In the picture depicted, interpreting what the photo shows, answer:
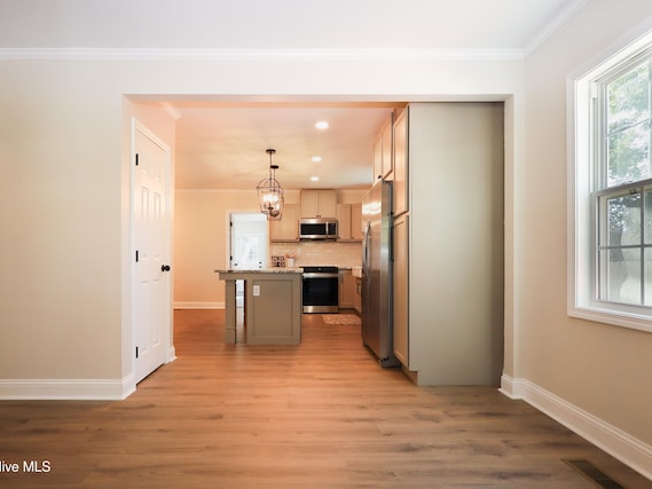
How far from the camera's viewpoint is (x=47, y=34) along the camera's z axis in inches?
98.6

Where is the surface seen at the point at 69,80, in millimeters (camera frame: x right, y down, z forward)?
(-1900, -1211, 2721)

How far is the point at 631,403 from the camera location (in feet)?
6.31

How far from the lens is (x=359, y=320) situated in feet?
20.6

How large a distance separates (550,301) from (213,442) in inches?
90.1

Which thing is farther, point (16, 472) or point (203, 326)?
point (203, 326)

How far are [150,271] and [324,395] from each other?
185cm

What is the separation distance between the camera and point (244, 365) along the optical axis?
11.8 ft

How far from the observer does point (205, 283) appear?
781 cm

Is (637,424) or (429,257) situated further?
(429,257)

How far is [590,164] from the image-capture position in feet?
7.49

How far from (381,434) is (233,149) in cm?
402

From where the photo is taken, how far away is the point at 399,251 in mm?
3359

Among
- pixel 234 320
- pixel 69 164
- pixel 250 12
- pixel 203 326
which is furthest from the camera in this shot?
pixel 203 326

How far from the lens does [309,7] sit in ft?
7.44

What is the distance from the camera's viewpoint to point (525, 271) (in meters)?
2.81

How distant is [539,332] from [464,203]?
1085 mm

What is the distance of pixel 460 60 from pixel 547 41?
553 millimetres

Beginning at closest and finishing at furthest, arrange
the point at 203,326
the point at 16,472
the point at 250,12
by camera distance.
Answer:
the point at 16,472 < the point at 250,12 < the point at 203,326

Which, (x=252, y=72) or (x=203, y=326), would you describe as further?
(x=203, y=326)

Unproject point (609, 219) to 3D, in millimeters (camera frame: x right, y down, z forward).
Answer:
(1596, -141, 2188)

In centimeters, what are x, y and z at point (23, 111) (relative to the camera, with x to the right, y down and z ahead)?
(-222, -98, 269)

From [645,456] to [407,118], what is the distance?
2564 millimetres
